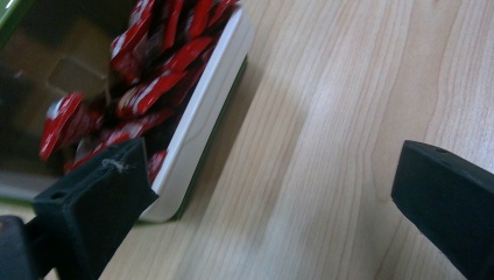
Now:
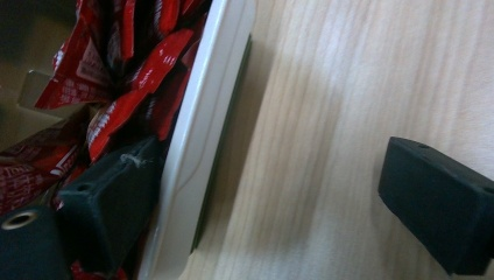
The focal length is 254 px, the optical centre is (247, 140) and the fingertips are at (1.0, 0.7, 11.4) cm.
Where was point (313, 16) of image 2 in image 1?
[295, 49]
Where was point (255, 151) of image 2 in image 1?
[240, 141]
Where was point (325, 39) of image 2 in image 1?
[302, 65]
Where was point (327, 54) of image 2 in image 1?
[302, 76]
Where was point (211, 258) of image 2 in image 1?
[191, 227]
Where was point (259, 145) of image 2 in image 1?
[244, 137]
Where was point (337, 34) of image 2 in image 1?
[310, 63]
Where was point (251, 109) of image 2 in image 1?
[240, 110]
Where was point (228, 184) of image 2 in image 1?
[215, 167]
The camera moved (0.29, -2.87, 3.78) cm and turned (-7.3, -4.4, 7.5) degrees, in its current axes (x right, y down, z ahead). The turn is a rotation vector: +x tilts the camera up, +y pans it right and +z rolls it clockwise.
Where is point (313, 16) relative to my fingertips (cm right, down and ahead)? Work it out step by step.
Match in image 1: (295, 49)
Lens distortion: small
Without the rotation = (295, 49) rotated by (7.3, 4.4, -7.5) degrees = (303, 1)
Shift in y = 1 - 16 = -15 px
Pixels from centre = 1 - 140 = -139 px
Depth = (focal length · move down - pixels from centre · move ahead) / shift = (254 · (-2.87) - (-139) · 3.78) / (-15) = (-728.98 - (-525.42)) / (-15) = -203.56 / (-15) = 13.6 cm
Right of the camera = (x - centre x) · depth / focal length = (313 - 247) · 13.6 / 254 = 3.5 cm
Down from the camera = (y - centre y) · depth / focal length = (16 - 140) · 13.6 / 254 = -6.6 cm
From the fingertips = (right, down, depth) - fingertips = (3.5, -6.6, 13.6) - (1.0, 0.7, 11.4) = (2.5, -7.3, 2.2) cm
Is that point where the fingertips would close? no
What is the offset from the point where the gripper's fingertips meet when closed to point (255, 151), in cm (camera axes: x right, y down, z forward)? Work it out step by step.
Match in image 1: (240, 141)
Lens distortion: small
Without the rotation = (240, 141) rotated by (7.3, 4.4, -7.5) degrees = (258, 108)
Shift in y = 108 - 151 = -43 px
Pixels from centre = 108 - 140 = -32 px
Depth = (focal length · move down - pixels from centre · move ahead) / shift = (254 · (-2.87) - (-32) · 3.78) / (-43) = (-728.98 - (-120.96)) / (-43) = -608.02 / (-43) = 14.1 cm
Right of the camera = (x - centre x) · depth / focal length = (255 - 247) · 14.1 / 254 = 0.4 cm
Down from the camera = (y - centre y) · depth / focal length = (151 - 140) · 14.1 / 254 = 0.6 cm
From the fingertips = (right, down, depth) - fingertips = (0.4, 0.6, 14.1) - (1.0, 0.7, 11.4) = (-0.6, -0.1, 2.7) cm
Is that point where the fingertips would close? no
